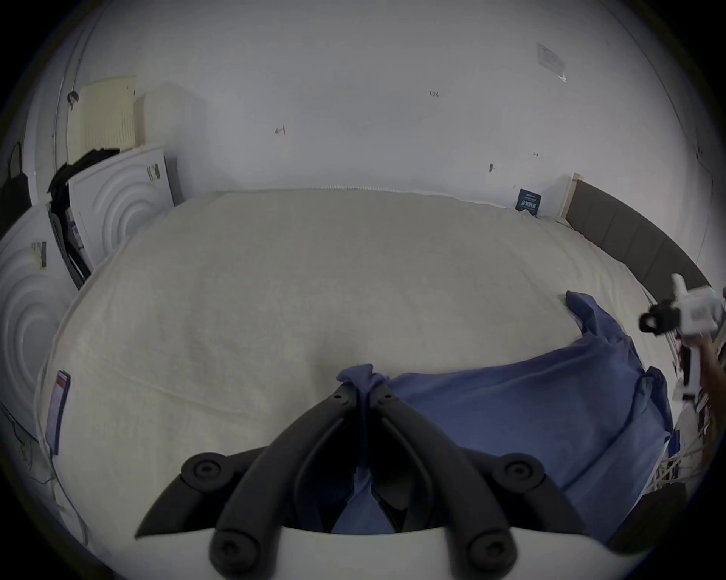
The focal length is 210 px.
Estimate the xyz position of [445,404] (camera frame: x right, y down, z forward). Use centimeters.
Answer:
(7.8, 10.8, 17.6)

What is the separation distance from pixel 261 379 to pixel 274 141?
0.981m

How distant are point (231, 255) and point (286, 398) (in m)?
0.307

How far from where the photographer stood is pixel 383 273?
0.337 m

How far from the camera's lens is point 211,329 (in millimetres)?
230

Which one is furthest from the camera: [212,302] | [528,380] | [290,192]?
[290,192]

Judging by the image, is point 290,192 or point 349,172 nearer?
point 290,192

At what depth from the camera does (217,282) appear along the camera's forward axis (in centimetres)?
29.9

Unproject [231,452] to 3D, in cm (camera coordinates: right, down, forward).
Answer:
(-11.7, 14.4, 13.1)

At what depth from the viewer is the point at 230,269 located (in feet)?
1.067

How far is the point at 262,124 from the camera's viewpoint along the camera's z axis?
690 millimetres

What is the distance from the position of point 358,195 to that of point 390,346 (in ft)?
2.003

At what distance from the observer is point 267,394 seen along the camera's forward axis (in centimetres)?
18.1

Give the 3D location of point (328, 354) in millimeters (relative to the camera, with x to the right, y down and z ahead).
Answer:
(-37, 68, 222)

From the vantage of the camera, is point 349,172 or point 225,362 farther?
point 349,172

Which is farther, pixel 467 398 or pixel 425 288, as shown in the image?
pixel 425 288

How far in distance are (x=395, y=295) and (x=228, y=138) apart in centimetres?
106.7

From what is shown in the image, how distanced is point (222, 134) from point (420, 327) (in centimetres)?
115.5

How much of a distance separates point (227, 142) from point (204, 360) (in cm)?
104.2

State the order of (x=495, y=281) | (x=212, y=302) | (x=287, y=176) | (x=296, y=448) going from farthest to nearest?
(x=287, y=176) → (x=495, y=281) → (x=212, y=302) → (x=296, y=448)

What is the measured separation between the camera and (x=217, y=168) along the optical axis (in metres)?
0.793

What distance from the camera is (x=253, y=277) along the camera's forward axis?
1.024ft

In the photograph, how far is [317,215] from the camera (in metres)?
0.519
